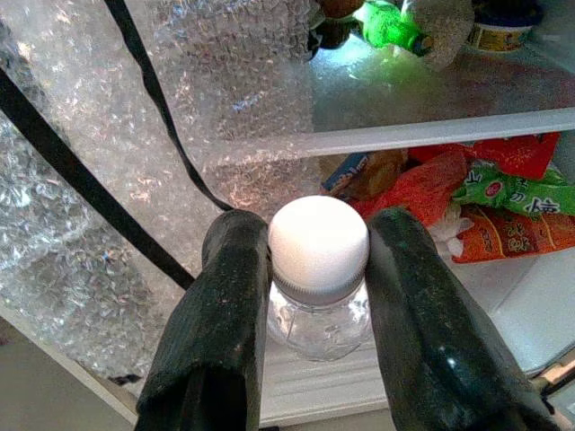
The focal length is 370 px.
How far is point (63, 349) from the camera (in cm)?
22.8
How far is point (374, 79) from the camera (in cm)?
49.3
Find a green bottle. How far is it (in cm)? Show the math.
Pixel: (386, 27)
Edge pixels: (380, 47), (405, 15)
Size in pixels = √((405 − 380)² + (47 − 15)²) = 41 px
Actual size ≈ 5.4 cm
Depth = focal length × actual size ÷ size in pixels = 370 × 5.4 ÷ 41 = 48.7 cm
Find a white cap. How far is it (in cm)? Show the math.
Pixel: (318, 241)
Edge pixels: (318, 196), (318, 304)
Size in pixels = 304 − 196 = 108 px
Actual size ≈ 2.8 cm
Depth = focal length × actual size ÷ size in pixels = 370 × 2.8 ÷ 108 = 9.6 cm
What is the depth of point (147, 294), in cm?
23.5
